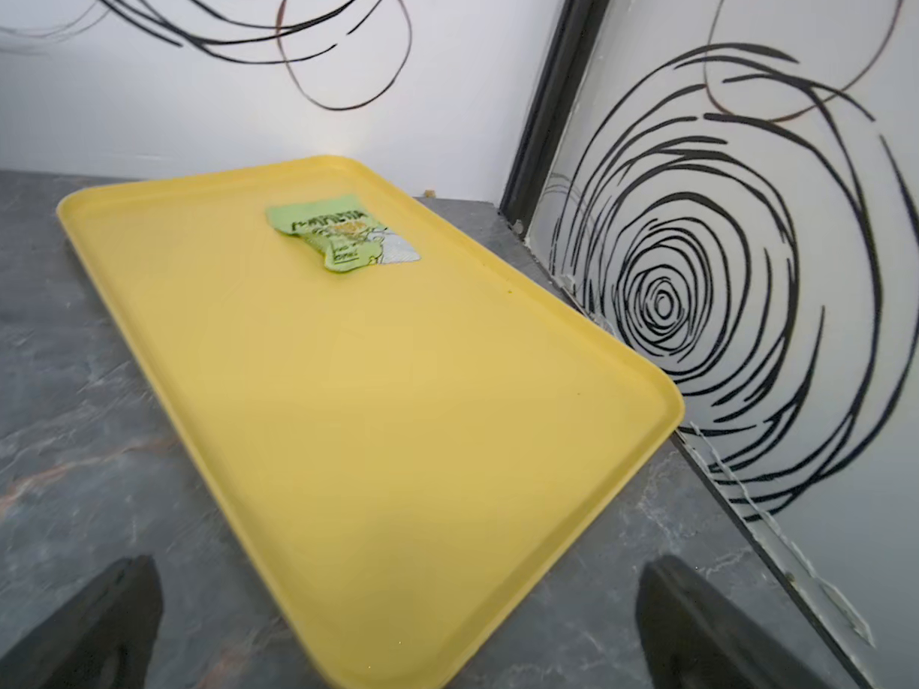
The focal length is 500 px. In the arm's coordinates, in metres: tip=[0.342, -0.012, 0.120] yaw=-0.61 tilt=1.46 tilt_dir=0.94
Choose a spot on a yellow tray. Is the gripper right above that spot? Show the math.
Yellow tray: at (415, 422)
Spot straight below the gripper: below the image
Error right in the image ≈ 0.025 m
Error up in the image ≈ 0.143 m
Image right, in the arm's axes = (cos(yaw), sin(yaw)) = (cos(-0.61), sin(-0.61)) = (0.820, -0.573)
Image up, in the arm's axes = (-sin(yaw), cos(yaw)) = (0.573, 0.820)
Move = error right × image right + error up × image up = 0.025 × (0.820, -0.573) + 0.143 × (0.573, 0.820) = (0.102, 0.103) m
Target = tip + move = (0.342, -0.012) + (0.102, 0.103) = (0.444, 0.091) m
Length of the move = √(0.102² + 0.103²) = 0.145 m
Lined up (within 0.02 m)? 0.145 ≥ 0.02, so no
